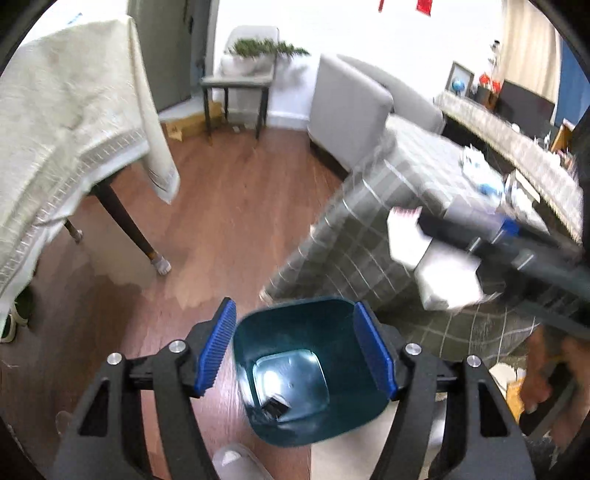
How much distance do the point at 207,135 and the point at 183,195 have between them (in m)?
0.674

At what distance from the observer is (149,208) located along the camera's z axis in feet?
2.725

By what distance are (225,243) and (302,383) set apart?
0.520 m

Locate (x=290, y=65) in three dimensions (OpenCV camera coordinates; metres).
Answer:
(-0.022, -1.240, 1.213)

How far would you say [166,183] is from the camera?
0.422 metres

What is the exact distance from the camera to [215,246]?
2.492 ft

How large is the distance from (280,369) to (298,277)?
0.870 feet

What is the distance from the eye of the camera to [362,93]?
0.787 metres

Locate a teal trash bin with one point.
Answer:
[347, 417]

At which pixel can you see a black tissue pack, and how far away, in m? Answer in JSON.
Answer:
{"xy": [276, 407], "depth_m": 0.424}

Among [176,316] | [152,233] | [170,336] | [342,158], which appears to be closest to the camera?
[170,336]

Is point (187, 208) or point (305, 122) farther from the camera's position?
point (305, 122)

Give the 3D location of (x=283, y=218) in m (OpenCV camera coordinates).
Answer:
(-0.039, -0.104, 0.902)

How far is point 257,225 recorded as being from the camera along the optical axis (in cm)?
85.4

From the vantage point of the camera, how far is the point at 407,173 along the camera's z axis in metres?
0.234

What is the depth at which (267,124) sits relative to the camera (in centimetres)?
156.2

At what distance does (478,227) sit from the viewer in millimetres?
85

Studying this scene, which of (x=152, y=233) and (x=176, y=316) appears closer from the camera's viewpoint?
(x=176, y=316)

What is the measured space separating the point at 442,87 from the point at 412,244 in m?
1.944
